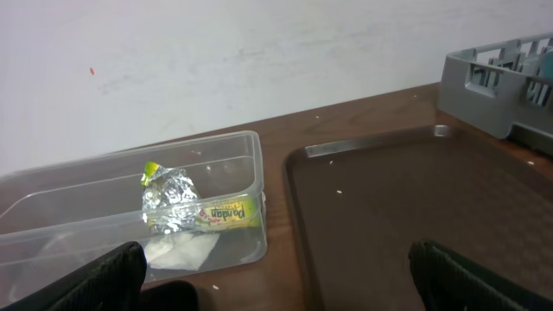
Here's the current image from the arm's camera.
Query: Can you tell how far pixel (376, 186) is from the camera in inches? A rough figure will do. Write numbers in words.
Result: Fifteen inches
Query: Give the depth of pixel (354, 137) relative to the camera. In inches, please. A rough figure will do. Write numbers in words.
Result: Twenty inches
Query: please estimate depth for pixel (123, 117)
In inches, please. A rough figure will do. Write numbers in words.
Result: Twenty-two inches
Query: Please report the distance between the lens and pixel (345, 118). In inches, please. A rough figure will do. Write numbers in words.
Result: Twenty-three inches
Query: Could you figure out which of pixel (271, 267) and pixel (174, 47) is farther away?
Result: Pixel (174, 47)
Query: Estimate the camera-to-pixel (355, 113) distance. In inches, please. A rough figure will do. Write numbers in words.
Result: Twenty-three inches
